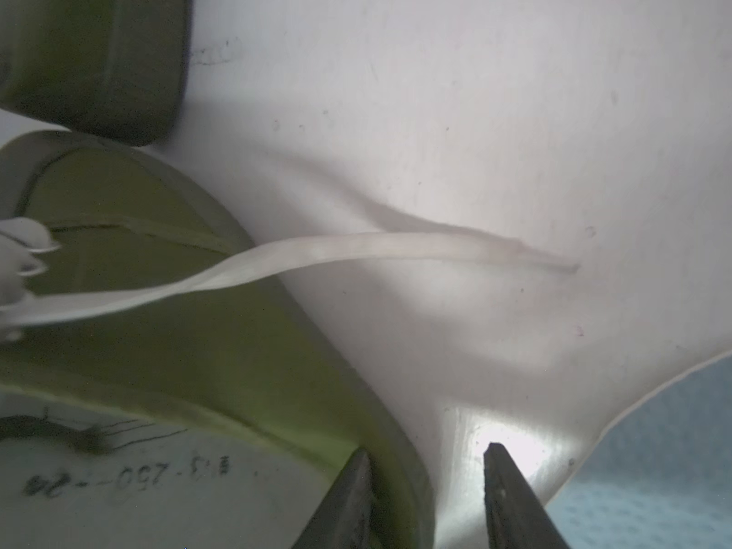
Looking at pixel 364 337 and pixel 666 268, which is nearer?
pixel 666 268

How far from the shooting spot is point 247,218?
0.16 meters

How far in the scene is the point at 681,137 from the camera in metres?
0.09

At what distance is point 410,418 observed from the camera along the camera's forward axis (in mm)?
128

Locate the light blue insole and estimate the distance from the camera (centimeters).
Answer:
(708, 450), 8.1 centimeters

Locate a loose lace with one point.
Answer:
(374, 248)

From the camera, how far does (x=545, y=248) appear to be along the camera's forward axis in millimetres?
103

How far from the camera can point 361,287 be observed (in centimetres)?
13.5

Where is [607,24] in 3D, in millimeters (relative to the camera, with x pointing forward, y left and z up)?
(92, -77, 75)

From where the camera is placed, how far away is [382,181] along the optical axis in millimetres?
128

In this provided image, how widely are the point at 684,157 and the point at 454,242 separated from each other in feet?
0.24

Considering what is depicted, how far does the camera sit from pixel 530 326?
10.6 centimetres

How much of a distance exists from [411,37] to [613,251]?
10.5 centimetres

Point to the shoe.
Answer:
(184, 357)

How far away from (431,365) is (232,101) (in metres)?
0.15

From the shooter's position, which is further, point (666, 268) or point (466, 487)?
point (466, 487)

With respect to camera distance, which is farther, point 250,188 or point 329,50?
point 250,188

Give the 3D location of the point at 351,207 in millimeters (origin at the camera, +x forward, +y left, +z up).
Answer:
(135, 5, 27)

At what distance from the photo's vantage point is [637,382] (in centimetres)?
9.2

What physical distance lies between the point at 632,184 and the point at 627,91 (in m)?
0.03
